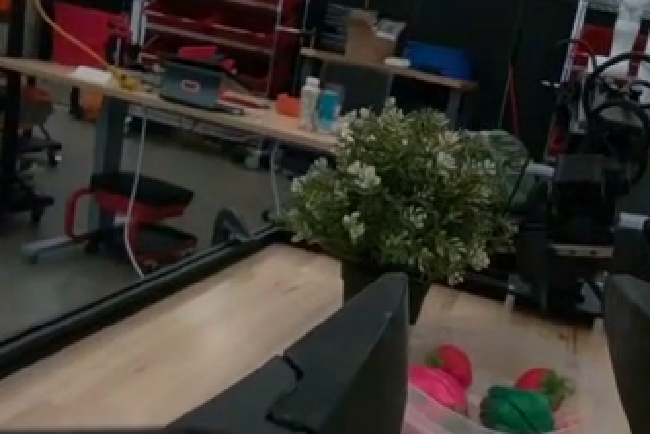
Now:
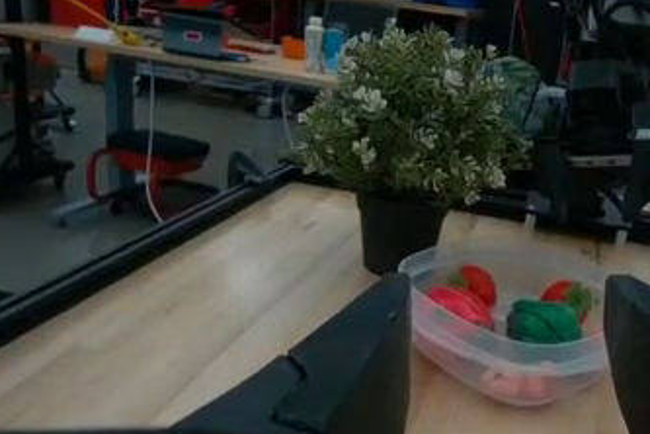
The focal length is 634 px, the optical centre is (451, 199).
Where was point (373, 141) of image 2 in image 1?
[363, 216]
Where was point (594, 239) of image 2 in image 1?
[572, 325]
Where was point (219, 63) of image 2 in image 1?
[214, 114]
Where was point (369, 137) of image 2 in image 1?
[360, 212]
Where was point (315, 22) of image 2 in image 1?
[312, 83]
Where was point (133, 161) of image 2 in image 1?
[115, 203]
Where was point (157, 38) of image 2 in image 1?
[154, 84]
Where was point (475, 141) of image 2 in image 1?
[462, 223]
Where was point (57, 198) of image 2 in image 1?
[31, 233]
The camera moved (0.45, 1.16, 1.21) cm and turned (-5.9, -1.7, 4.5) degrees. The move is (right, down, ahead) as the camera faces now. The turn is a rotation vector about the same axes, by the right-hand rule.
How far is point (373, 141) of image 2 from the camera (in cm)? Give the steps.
Same point in image 1: (363, 216)
Lens distortion: small
With the camera's turn undone = (363, 216) rotated by (5.9, 1.7, -4.5) degrees = (381, 157)
Disparity in y = 157 - 141 = 16 px
Pixels from centre = 157 - 199 = -42 px
Depth = (focal length * move down - pixels from centre * move ahead) / disparity = (634 * 1.16 - (-42) * 1.21) / 16 = (735.44 - (-50.82)) / 16 = 786.26 / 16 = 49.1 cm
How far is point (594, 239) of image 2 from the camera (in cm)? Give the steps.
Same point in image 1: (572, 325)
Lens distortion: small
With the camera's turn undone = (572, 325) rotated by (5.9, 1.7, -4.5) degrees = (597, 248)
Disparity in y = 248 - 239 = 9 px, too small to triangulate
Depth by eye ~ 73.8 cm
